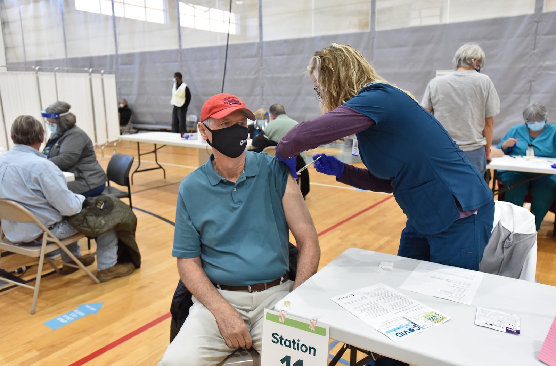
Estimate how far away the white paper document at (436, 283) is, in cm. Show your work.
Edges: (410, 274), (477, 290)
Real size ≈ 21.0 cm
Size in the image = √((477 − 410)² + (290 − 274)²) = 69 px
Focal length ≈ 400 px
Distance from the camera = focal length × real size ÷ size in the image = 400 × 21.0 ÷ 69 = 121.7 cm
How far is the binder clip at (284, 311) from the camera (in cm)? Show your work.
Edges: (287, 300), (280, 322)
Real size ≈ 5.9 cm
Size in the image = √((287 − 280)² + (322 − 300)²) = 23 px
Distance from the camera = focal length × real size ÷ size in the image = 400 × 5.9 ÷ 23 = 102.6 cm
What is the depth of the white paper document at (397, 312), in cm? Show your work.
Edges: (331, 298), (449, 319)
Real size ≈ 31.4 cm
Size in the image = √((449 − 331)² + (319 − 298)²) = 120 px
Distance from the camera = focal length × real size ÷ size in the image = 400 × 31.4 ÷ 120 = 104.7 cm
